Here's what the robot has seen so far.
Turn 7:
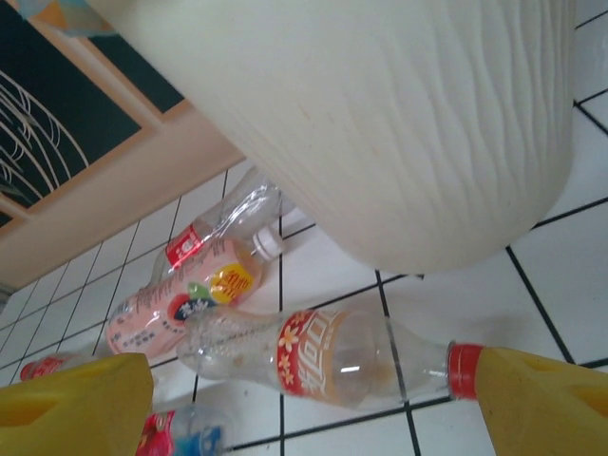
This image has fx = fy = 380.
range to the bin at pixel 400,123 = 17.8 centimetres
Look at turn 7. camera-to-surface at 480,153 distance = 19.9 centimetres
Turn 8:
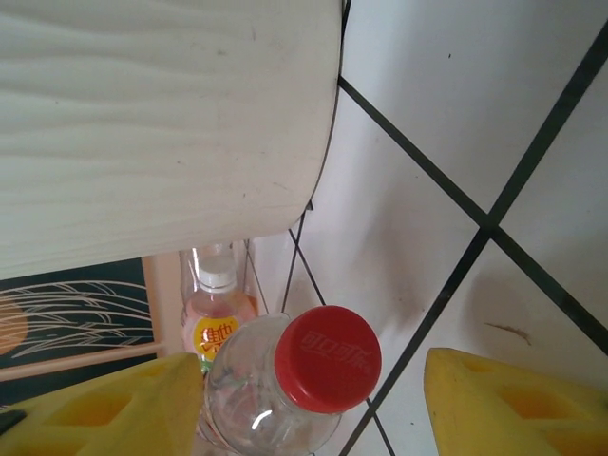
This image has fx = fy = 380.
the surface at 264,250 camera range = 29.4 centimetres
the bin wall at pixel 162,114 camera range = 13.1 centimetres
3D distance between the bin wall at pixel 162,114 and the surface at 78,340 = 74.0 centimetres
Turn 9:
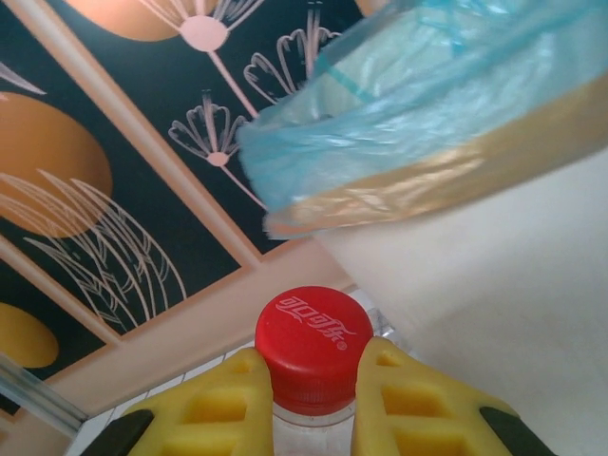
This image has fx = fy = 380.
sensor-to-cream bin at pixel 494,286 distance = 17.8 centimetres
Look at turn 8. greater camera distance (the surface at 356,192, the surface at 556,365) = the surface at 356,192
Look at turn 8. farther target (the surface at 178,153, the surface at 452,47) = the surface at 178,153
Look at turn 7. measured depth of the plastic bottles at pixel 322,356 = 23.2 centimetres
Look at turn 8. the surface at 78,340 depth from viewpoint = 71.3 centimetres
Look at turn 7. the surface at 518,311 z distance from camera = 24.3 centimetres
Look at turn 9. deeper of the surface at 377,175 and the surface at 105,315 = the surface at 105,315
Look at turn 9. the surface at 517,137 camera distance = 12.6 centimetres
